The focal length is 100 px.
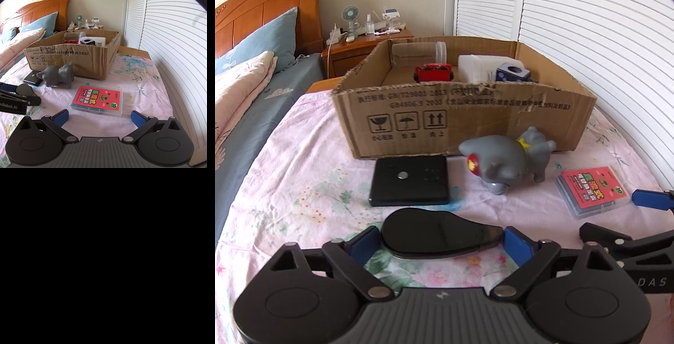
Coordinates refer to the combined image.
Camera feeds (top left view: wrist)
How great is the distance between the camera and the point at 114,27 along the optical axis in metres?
1.246

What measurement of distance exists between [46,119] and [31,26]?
1.492 m

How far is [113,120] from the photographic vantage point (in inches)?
5.63

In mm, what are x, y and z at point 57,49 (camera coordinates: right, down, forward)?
(-94, -85, 179)

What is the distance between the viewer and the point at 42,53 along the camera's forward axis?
19.6 cm

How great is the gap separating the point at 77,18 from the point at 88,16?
0.206 metres

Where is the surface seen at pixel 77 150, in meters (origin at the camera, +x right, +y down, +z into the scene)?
(-0.013, 0.035, 0.045)

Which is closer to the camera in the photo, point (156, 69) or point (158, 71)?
point (156, 69)

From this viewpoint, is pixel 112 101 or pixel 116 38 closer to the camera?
pixel 112 101

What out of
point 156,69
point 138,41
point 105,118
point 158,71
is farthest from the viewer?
point 138,41

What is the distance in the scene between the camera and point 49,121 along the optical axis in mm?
75

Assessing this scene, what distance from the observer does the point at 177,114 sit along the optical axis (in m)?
0.266

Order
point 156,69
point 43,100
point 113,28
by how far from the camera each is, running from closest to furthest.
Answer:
point 43,100 → point 156,69 → point 113,28

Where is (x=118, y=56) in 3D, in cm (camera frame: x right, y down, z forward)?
(5.9, -10.5, 30.3)

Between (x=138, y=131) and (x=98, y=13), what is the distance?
1530 millimetres

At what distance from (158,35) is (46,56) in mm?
512

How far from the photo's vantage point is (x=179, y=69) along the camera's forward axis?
265 mm

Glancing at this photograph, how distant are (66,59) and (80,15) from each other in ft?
4.025

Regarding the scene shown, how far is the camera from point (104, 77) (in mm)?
202

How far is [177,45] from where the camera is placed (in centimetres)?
26.0

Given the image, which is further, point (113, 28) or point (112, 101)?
point (113, 28)

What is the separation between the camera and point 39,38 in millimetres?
824

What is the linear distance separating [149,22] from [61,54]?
1.915 feet
